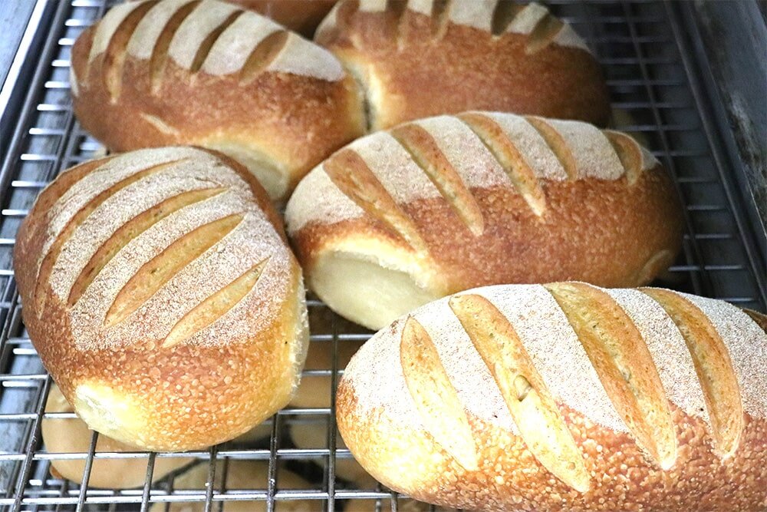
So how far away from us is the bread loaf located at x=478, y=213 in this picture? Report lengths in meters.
Roughly 0.795 m from the viewpoint.
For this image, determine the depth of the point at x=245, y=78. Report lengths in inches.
About 34.7 in.
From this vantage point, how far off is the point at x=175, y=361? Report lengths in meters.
Somewhere near 0.724 m.
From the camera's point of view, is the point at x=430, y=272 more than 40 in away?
no
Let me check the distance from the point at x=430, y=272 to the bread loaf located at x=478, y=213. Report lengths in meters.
The distance is about 0.048 m.
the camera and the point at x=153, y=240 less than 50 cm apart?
no
